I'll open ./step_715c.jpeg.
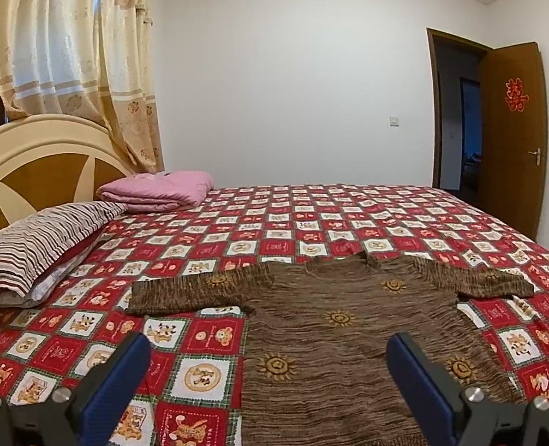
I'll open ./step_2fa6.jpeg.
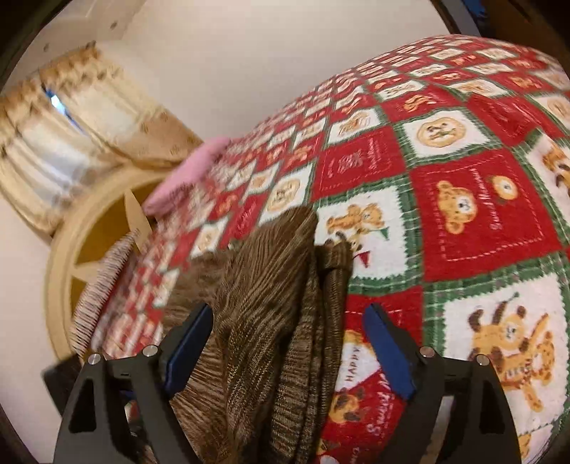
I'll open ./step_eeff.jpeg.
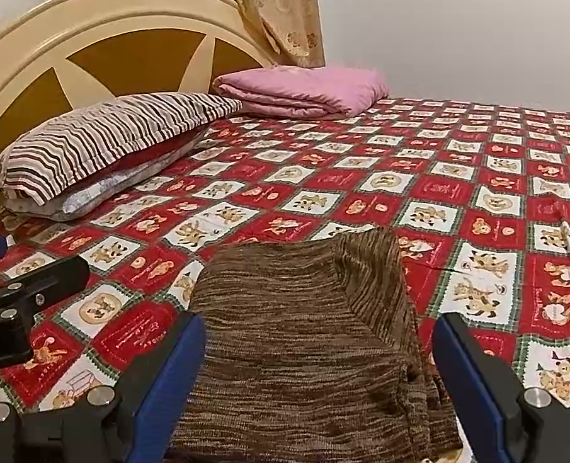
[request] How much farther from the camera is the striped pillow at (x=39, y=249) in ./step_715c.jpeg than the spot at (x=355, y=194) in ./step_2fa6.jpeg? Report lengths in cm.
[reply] 31 cm
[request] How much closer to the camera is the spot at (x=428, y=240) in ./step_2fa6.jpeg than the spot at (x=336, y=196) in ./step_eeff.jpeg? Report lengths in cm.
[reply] 52 cm
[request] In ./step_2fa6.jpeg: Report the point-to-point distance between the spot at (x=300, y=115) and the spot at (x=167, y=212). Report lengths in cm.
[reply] around 78 cm
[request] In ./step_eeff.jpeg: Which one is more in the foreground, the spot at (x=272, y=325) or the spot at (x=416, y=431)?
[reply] the spot at (x=416, y=431)
